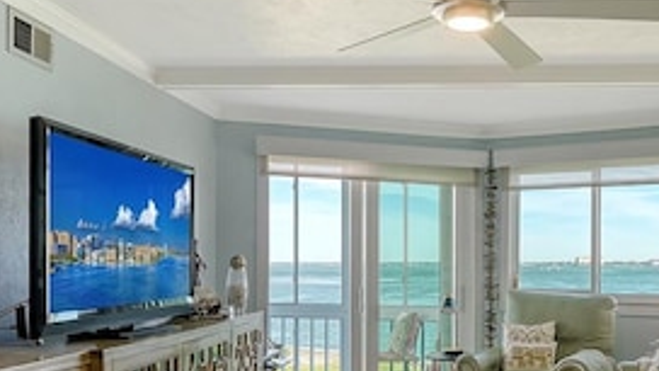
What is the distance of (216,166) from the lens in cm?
532

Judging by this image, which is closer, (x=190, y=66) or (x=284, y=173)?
(x=190, y=66)

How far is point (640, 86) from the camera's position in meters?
3.99

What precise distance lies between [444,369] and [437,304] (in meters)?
0.56

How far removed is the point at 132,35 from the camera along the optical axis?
3.87 m

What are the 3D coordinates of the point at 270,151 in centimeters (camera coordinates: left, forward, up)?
(40, 531, 23)

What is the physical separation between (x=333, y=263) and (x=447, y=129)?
1.43 metres

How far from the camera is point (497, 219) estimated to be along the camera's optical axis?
5632mm

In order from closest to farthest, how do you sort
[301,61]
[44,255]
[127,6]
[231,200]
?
[44,255] → [127,6] → [301,61] → [231,200]

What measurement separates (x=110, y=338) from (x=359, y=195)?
9.56 feet

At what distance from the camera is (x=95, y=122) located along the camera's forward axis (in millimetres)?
3870

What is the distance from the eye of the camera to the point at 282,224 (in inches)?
215

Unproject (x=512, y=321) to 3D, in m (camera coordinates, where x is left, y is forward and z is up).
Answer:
(-1.39, 4.94, -1.03)

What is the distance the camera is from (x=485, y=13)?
2.34m

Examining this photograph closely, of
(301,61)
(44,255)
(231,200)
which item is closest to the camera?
(44,255)

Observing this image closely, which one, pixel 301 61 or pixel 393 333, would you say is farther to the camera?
pixel 393 333

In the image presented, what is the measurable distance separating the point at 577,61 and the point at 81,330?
2.95 m

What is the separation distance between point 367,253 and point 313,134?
1.01 metres

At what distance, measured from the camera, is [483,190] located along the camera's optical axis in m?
5.69

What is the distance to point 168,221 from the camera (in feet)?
12.8

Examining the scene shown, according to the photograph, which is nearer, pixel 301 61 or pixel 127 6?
pixel 127 6

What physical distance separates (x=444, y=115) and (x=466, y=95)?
0.65m

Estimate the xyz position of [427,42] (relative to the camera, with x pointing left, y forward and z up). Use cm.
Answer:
(-54, 369, 74)
